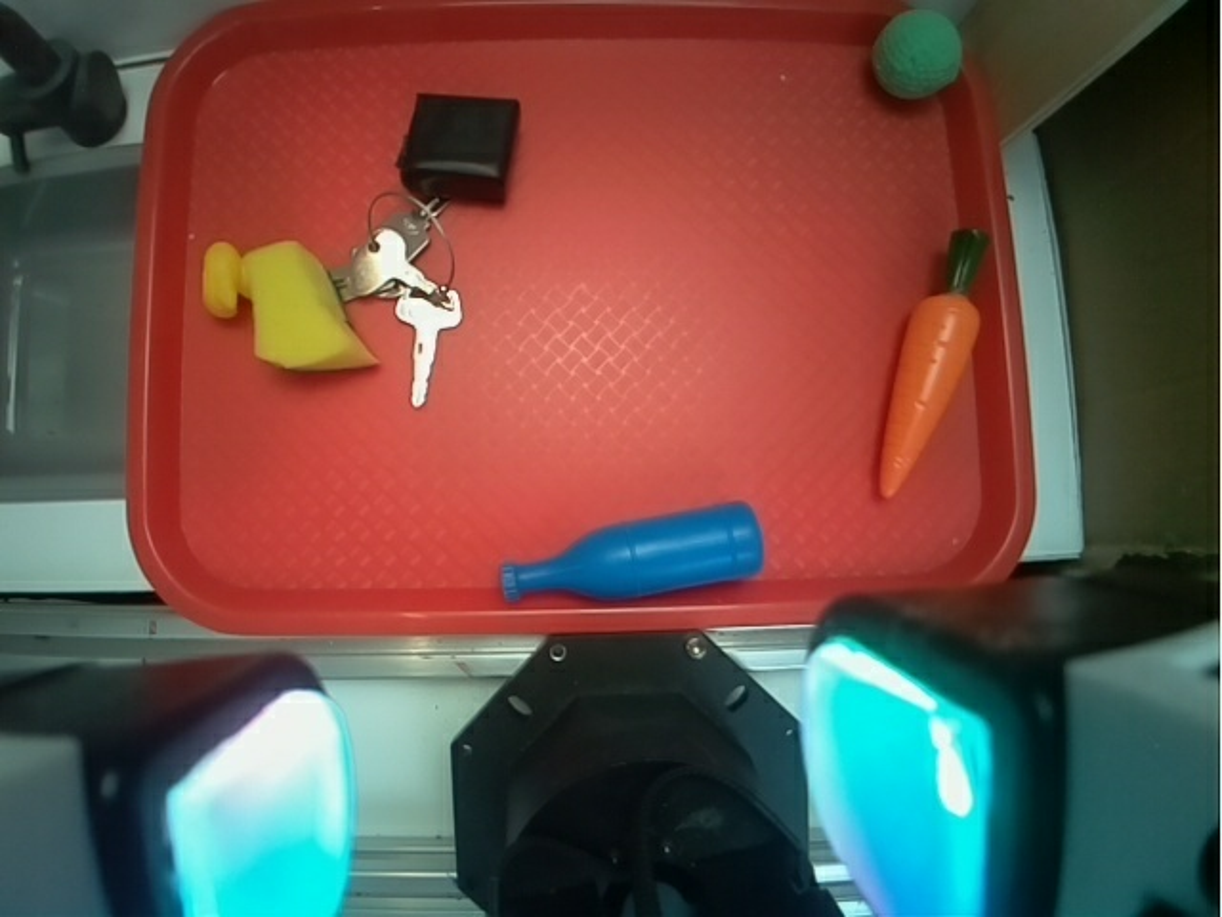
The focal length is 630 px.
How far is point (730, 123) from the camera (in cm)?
31.7
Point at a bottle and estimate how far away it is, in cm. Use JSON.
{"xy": [640, 556], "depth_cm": 27.2}
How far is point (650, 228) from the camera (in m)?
0.313
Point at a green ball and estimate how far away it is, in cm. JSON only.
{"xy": [915, 54], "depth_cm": 28.8}
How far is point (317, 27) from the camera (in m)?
0.309
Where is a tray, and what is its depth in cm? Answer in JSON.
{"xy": [573, 604], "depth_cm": 28.8}
